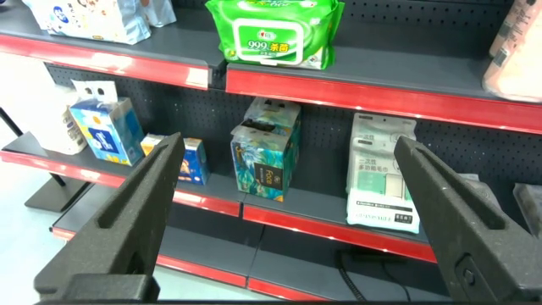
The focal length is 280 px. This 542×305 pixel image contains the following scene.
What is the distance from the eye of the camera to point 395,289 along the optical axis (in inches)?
36.62

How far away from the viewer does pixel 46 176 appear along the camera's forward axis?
1.452 meters

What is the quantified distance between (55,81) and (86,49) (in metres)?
0.584

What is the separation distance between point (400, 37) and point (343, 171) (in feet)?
1.275

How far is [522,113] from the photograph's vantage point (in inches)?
15.85

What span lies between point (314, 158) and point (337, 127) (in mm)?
117

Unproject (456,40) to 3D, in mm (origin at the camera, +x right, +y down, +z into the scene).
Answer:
(374, -237, 563)

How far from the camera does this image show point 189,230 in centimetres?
105.2

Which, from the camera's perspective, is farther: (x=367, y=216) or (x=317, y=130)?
(x=317, y=130)

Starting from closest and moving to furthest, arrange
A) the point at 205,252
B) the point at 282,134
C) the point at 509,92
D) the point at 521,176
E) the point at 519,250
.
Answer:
the point at 519,250 < the point at 509,92 < the point at 282,134 < the point at 521,176 < the point at 205,252

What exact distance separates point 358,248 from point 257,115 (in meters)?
0.645

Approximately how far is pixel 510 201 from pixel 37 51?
3.888 feet

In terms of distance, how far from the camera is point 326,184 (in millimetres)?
794

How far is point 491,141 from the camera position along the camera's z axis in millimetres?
747

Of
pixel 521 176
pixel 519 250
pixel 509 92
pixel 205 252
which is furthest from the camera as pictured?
pixel 205 252

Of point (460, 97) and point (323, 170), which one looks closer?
point (460, 97)

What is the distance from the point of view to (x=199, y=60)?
484 millimetres

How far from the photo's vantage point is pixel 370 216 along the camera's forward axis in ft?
2.217

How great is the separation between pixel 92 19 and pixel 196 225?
2.481ft

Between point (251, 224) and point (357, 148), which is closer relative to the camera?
point (357, 148)

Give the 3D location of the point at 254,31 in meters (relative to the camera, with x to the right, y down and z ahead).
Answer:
(-0.027, -0.198, 0.439)

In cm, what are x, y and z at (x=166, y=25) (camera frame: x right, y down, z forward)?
(-23.6, -29.3, 61.9)

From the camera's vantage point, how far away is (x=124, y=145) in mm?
780
